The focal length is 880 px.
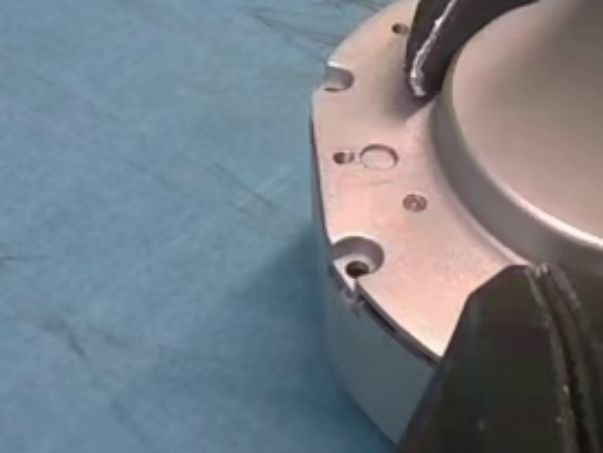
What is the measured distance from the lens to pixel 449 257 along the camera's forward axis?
107mm

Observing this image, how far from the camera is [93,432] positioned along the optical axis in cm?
13.0

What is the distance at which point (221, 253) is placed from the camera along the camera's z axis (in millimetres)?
157

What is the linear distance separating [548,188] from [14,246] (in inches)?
3.71

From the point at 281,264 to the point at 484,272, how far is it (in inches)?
2.21

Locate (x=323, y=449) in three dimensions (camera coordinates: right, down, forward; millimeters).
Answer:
(3, 33, 128)

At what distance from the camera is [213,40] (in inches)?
8.11

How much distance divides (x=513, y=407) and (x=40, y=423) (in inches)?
3.31

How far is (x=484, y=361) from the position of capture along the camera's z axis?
7.5cm

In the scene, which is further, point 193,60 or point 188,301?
point 193,60

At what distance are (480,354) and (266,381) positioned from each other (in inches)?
2.54

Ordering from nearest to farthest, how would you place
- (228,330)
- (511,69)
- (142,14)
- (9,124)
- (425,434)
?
(425,434) < (511,69) < (228,330) < (9,124) < (142,14)

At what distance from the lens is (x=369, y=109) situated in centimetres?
12.6

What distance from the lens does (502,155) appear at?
0.362 ft

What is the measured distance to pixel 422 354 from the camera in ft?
0.321

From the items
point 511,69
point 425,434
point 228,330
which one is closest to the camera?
point 425,434

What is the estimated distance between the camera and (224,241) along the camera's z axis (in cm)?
15.9

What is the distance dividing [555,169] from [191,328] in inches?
2.58

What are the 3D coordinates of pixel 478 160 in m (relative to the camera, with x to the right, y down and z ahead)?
(0.023, -0.008, 0.110)

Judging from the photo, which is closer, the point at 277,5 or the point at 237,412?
the point at 237,412

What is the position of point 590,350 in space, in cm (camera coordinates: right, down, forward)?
(2.6, 1.1, 7.5)
